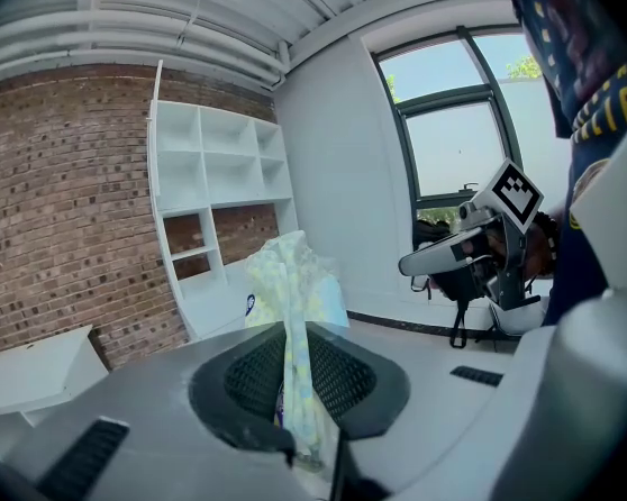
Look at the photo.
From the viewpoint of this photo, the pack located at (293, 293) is 4.1 inches away.
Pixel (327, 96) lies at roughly 48.0 inches from the camera.
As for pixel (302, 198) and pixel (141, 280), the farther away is pixel (302, 198).
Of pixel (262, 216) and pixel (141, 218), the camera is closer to pixel (141, 218).
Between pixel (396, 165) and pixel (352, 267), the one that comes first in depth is pixel (396, 165).
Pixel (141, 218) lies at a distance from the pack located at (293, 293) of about 49.3 inches.
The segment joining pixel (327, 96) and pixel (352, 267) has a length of 63.5 inches.
